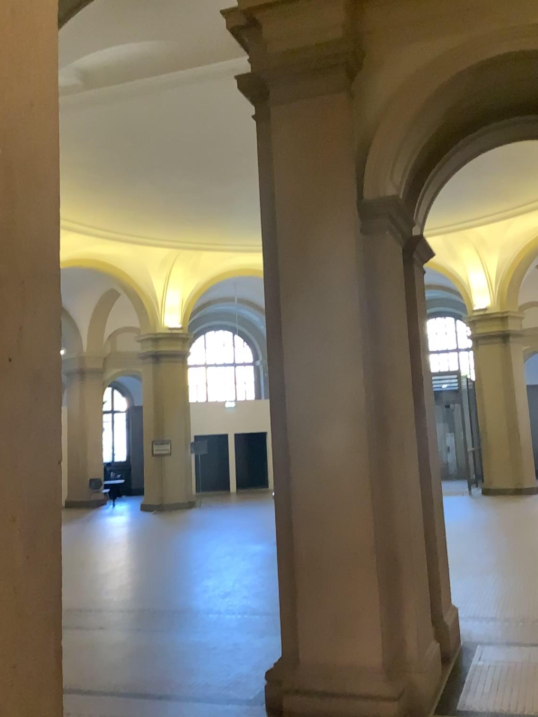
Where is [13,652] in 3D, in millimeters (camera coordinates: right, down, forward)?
(-433, 498, 1326)

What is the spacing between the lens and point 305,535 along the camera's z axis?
15.8 ft

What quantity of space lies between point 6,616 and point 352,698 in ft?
12.0

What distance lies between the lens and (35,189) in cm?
148

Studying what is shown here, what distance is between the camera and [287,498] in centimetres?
486

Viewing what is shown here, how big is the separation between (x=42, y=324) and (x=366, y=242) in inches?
145

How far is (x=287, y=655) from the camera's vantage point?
15.6 ft

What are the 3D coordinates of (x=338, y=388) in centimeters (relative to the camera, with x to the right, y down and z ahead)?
(44, 19, 482)

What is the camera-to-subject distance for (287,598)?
4783 millimetres

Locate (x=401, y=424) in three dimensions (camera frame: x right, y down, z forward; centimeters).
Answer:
(85, 42, 487)

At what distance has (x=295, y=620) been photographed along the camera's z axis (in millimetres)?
4761

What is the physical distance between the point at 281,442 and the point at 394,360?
0.90 metres

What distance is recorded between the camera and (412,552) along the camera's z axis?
4.84 metres

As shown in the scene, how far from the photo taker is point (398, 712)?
4.44m

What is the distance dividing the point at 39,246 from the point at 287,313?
354cm

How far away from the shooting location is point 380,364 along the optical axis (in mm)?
4829
